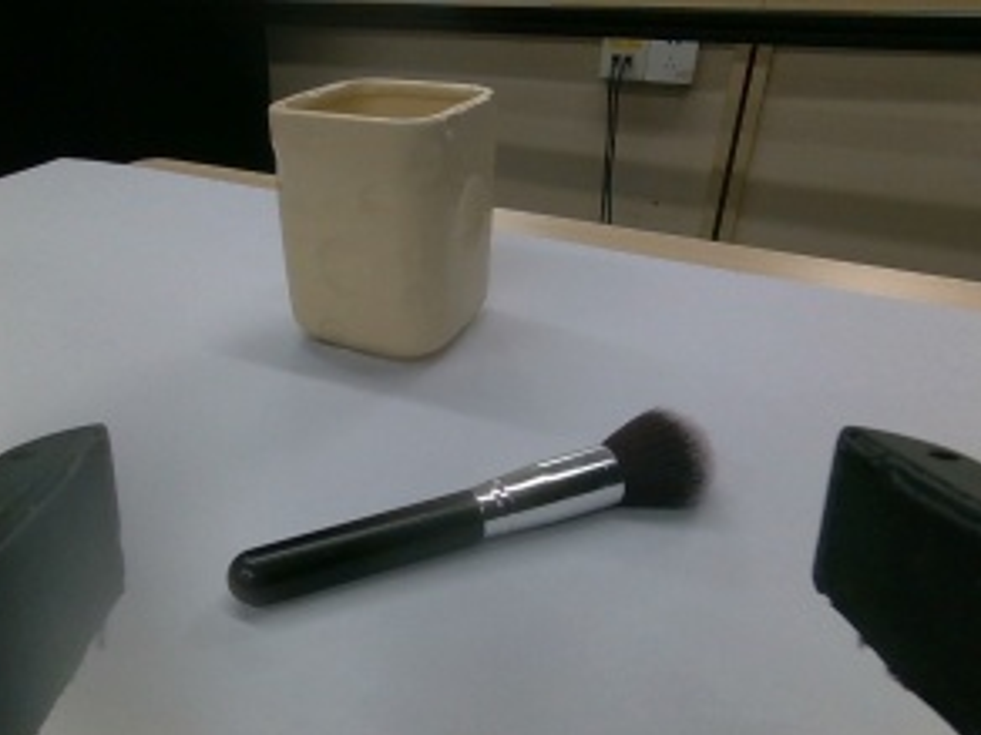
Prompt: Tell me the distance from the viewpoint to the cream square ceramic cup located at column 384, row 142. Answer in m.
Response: Approx. 0.279 m

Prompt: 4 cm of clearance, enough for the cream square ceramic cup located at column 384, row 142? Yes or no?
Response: No

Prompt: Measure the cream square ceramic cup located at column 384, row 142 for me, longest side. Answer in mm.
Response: Approx. 133 mm

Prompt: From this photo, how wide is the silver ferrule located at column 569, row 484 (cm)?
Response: Approx. 2.0 cm

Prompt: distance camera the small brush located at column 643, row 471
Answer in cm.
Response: Approx. 24.2 cm

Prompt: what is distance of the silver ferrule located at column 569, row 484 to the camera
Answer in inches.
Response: Approx. 9.4 in

